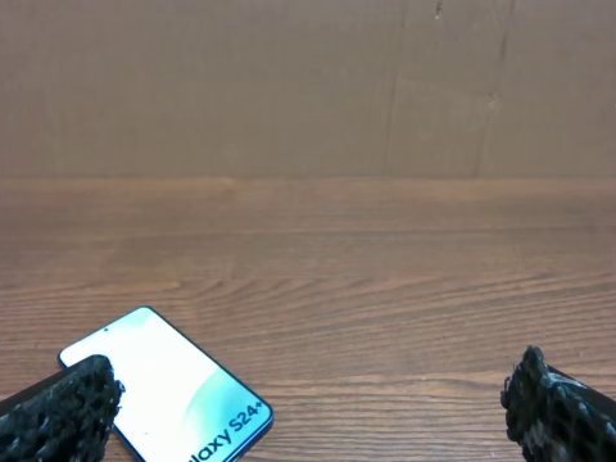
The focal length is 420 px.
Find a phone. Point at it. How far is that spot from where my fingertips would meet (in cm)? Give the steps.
Where the fingertips would meet: pixel (316, 379), depth ≈ 9.5 cm
Phone: pixel (193, 417), depth ≈ 26.1 cm
Ahead = object depth − fingertip depth = 26.1 − 9.5 = 16.6 cm
Right of the fingertips ≈ -7.9 cm
Down from the fingertips ≈ 8.3 cm
Distance = √(ahead² + right² + down²) = √(16.6² + (-7.9)² + 8.3²) = 20.2 cm
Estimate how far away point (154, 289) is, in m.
0.387
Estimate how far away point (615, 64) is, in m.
0.584
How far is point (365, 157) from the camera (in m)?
0.626
